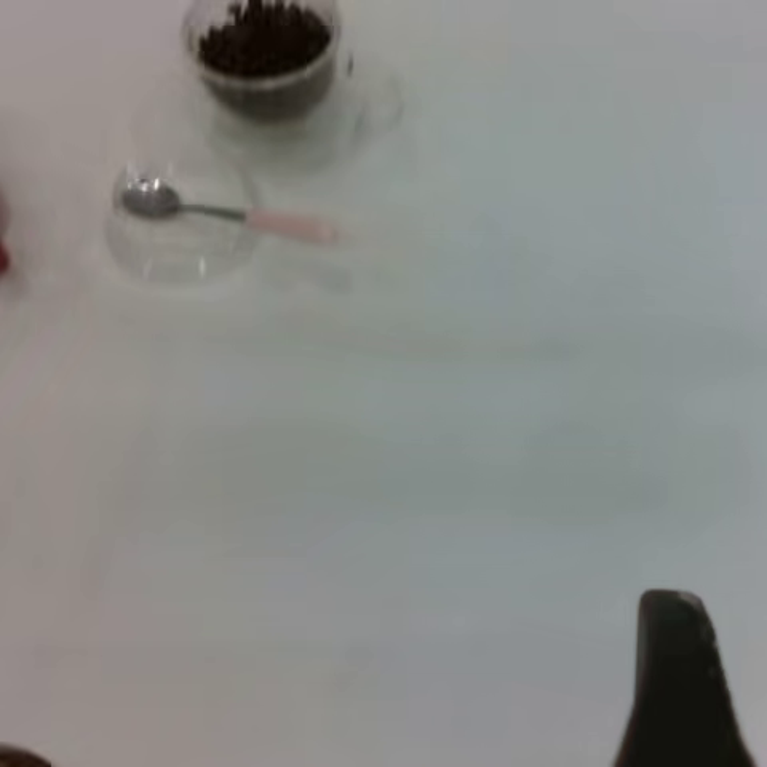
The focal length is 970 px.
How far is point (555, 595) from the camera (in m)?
0.46
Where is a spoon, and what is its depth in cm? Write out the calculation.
Location: (147, 195)
Edge pixels: (120, 191), (338, 235)
Size in pixels = sqrt((338 - 120)^2 + (235 - 191)^2) = 222 px
Real size ≈ 12.8 cm
Distance = focal length * real size / size in pixels = 970 * 12.8 / 222 = 55.9 cm
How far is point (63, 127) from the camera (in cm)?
58.5
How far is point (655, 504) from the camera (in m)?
0.49
